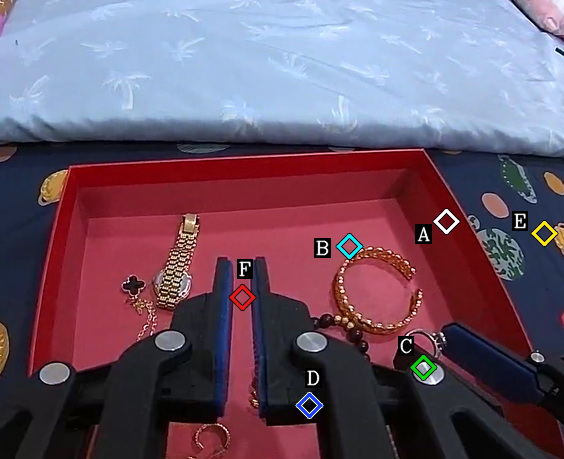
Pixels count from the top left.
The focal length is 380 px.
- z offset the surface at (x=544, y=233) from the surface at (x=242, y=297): 7 centimeters.
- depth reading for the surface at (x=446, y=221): 24 centimeters.
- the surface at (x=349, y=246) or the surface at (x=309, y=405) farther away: The surface at (x=349, y=246).
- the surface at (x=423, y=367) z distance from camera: 7 centimeters.
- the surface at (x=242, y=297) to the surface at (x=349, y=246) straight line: 8 centimeters.
